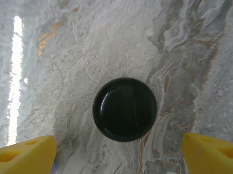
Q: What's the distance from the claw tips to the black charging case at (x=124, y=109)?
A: about 2.2 centimetres
